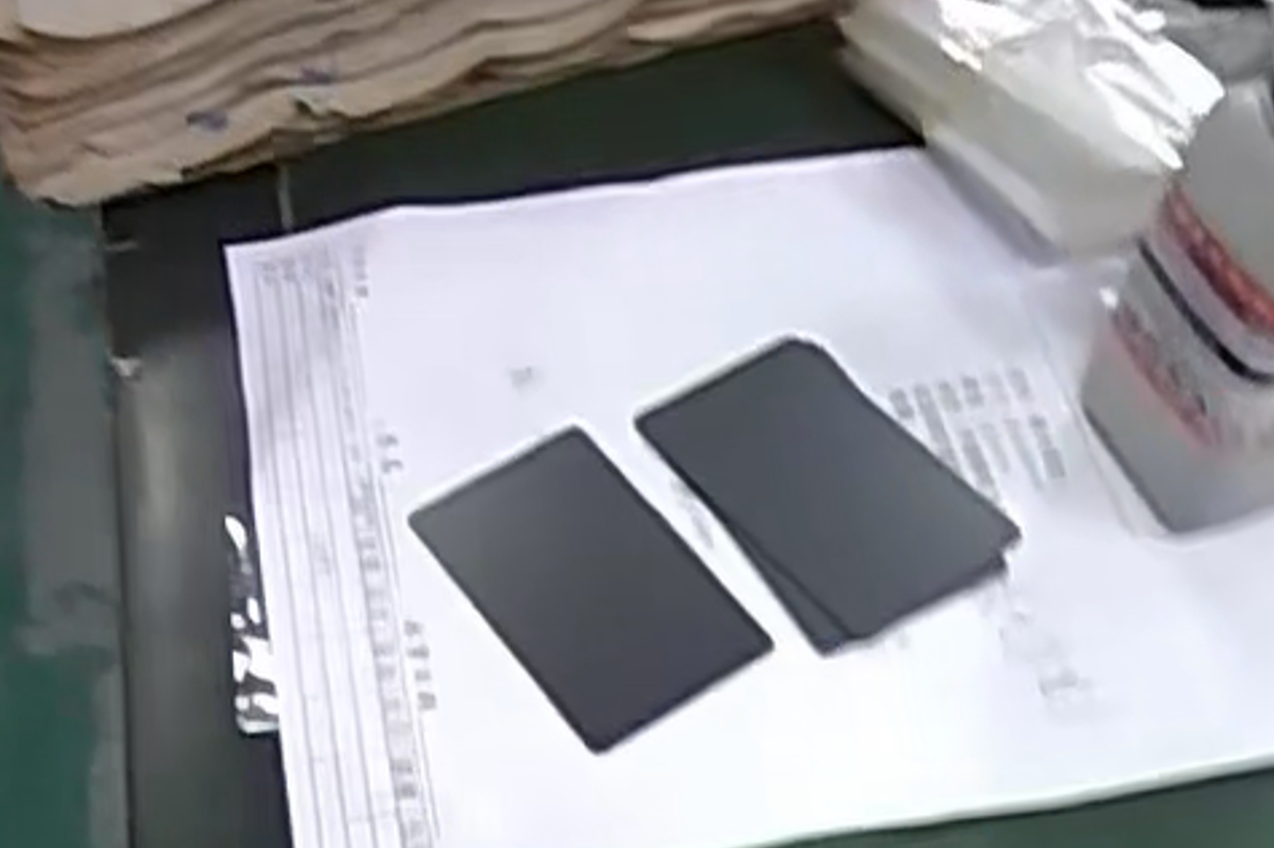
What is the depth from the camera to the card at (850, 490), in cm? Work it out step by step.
Edge pixels: (705, 379), (946, 598)
Real span across the view: about 8.4 cm
Apparent span = sqrt((946 - 705)^2 + (598 - 379)^2) = 326 px
Focal length: about 1760 px
Depth = focal length * real span / apparent span = 1760 * 8.4 / 326 = 45.3 cm
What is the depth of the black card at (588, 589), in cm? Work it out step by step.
Edge pixels: (495, 465), (689, 703)
Real span across the view: about 7.6 cm
Apparent span = sqrt((689 - 495)^2 + (703 - 465)^2) = 307 px
Depth = focal length * real span / apparent span = 1760 * 7.6 / 307 = 43.6 cm
